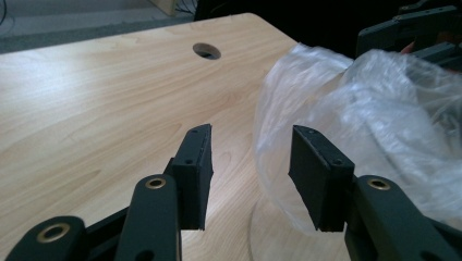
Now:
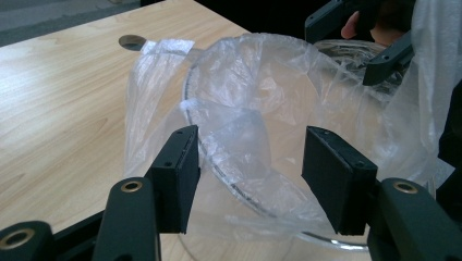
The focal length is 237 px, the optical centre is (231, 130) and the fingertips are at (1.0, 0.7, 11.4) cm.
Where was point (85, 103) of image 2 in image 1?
[160, 105]
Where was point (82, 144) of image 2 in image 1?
[156, 147]
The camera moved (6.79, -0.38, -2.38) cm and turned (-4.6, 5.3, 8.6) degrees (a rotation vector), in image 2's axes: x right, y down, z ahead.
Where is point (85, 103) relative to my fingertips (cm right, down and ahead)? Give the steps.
In image 1: (160, 105)
Lens distortion: small
Without the rotation = (160, 105) rotated by (4.6, -5.3, -8.6) degrees = (130, 98)
Shift in x = 130 - 85 = 45 px
Pixels from centre = 130 - 231 = -101 px
Depth = (focal length * move right - pixels from centre * move ahead) / shift = (237 * 6.79 - (-101) * (-2.38)) / 45 = (1609.23 - 240.38) / 45 = 1368.85 / 45 = 30.4 cm
Right of the camera = (x - centre x) * depth / focal length = (85 - 231) * 30.4 / 237 = -18.7 cm
Down from the camera = (y - centre y) * depth / focal length = (103 - 130) * 30.4 / 237 = -3.5 cm
Offset = (right, down, depth) - fingertips = (-18.7, -3.5, 30.4) - (1.0, 0.7, 11.4) = (-19.7, -4.2, 19.0) cm
Would closing now pinch that exact spot? no
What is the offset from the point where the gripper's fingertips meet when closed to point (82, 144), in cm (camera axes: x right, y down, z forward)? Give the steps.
In image 1: (156, 147)
Lens distortion: small
Without the rotation = (156, 147) rotated by (4.6, -5.3, -8.6) degrees = (134, 141)
Shift in x = 134 - 82 = 52 px
Pixels from centre = 134 - 231 = -97 px
Depth = (focal length * move right - pixels from centre * move ahead) / shift = (237 * 6.79 - (-97) * (-2.38)) / 52 = (1609.23 - 230.86) / 52 = 1378.37 / 52 = 26.5 cm
Right of the camera ~ -16.8 cm
Down from the camera ~ 1.5 cm
Offset = (right, down, depth) - fingertips = (-16.8, 1.5, 26.5) - (1.0, 0.7, 11.4) = (-17.8, 0.8, 15.1) cm
Would closing now pinch that exact spot? no
